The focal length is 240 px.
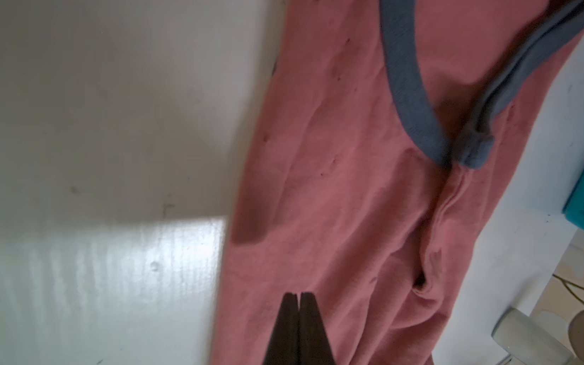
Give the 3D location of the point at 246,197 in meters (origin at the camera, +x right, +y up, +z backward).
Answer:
(-0.020, -0.006, -0.106)

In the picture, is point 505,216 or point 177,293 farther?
point 505,216

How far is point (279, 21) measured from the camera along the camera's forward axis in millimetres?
88

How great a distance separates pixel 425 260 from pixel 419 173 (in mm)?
55

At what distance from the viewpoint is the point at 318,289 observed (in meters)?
0.14

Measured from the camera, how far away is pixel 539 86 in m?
0.15

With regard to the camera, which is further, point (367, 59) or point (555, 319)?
point (555, 319)

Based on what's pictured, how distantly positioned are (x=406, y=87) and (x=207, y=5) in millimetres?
88

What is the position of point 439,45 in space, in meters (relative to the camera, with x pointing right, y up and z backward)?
(0.073, 0.063, -0.112)

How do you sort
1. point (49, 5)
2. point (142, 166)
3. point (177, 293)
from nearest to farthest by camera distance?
point (49, 5) < point (142, 166) < point (177, 293)

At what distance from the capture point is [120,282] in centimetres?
10.4

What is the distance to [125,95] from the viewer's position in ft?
0.26

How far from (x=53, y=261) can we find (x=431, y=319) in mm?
236

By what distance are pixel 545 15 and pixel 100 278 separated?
0.28m

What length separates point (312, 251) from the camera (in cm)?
12.8

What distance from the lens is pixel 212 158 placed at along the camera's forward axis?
0.10 metres

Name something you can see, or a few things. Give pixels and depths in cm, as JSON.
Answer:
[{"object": "ridge", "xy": [434, 224], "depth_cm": 13.9}]

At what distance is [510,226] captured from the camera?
0.27 metres
